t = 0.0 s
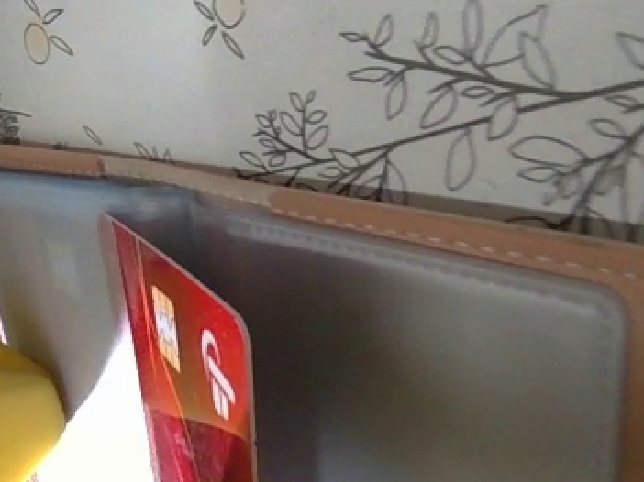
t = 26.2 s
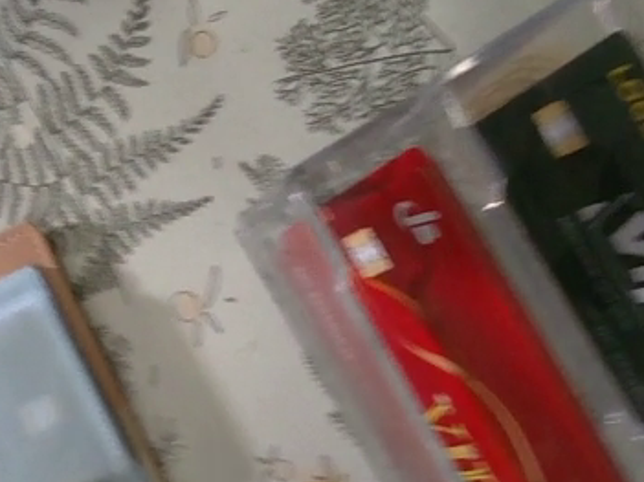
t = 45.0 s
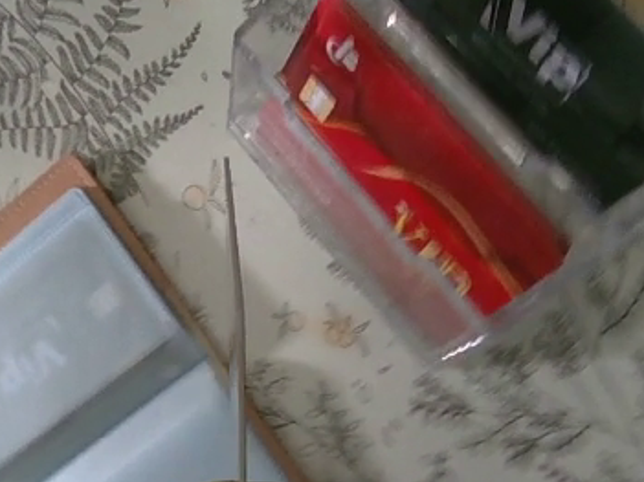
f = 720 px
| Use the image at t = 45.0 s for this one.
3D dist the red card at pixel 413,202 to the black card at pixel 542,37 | 0.050 metres. |
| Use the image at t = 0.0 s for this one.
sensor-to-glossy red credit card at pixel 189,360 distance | 0.093 metres. |
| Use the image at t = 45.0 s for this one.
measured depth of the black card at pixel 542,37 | 0.175 metres. |
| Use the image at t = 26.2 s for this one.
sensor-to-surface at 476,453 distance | 0.167 metres. |
